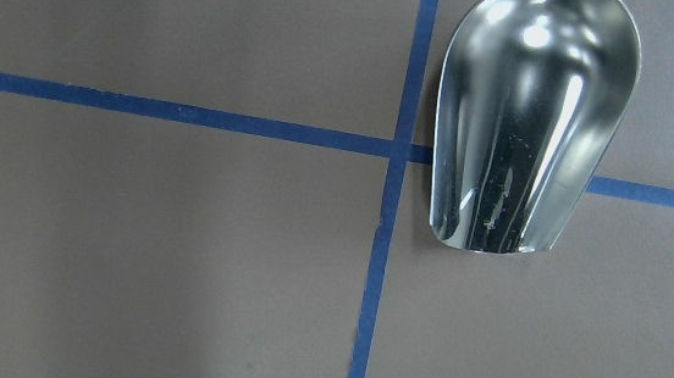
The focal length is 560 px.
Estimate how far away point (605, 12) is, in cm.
27.0
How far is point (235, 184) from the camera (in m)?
0.317
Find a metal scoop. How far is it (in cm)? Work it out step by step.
Position in the image: (534, 112)
Opposite edges: (448, 48), (618, 126)
Span in the image = sqrt((618 - 448)**2 + (126 - 48)**2) = 187 px
Real span ~ 9.5 cm
Depth = focal length * real span / span in the image = 560 * 9.5 / 187 = 28.4 cm
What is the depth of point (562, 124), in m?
0.285
